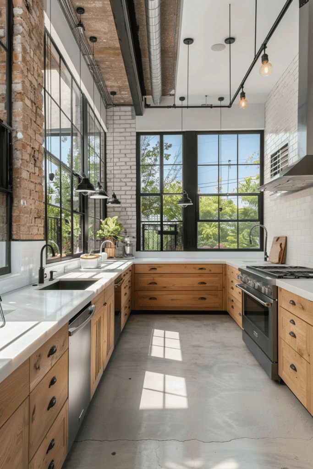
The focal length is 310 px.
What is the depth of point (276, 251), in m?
4.41
